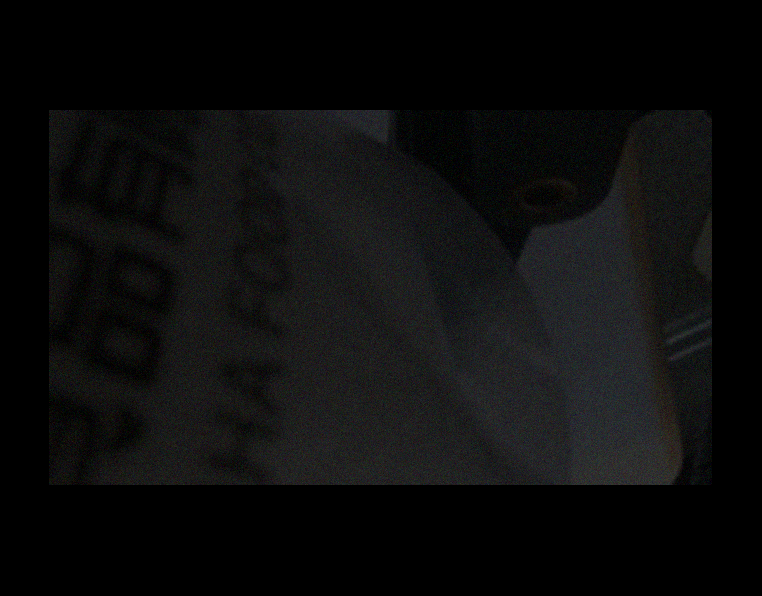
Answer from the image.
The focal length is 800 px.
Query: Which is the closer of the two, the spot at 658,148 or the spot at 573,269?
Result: spot at 573,269
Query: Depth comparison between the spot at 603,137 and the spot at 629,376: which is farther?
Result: spot at 629,376
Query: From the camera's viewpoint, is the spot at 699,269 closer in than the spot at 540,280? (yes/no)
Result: no
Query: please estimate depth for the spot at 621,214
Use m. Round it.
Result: 0.26
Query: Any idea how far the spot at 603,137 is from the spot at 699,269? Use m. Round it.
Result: 1.34
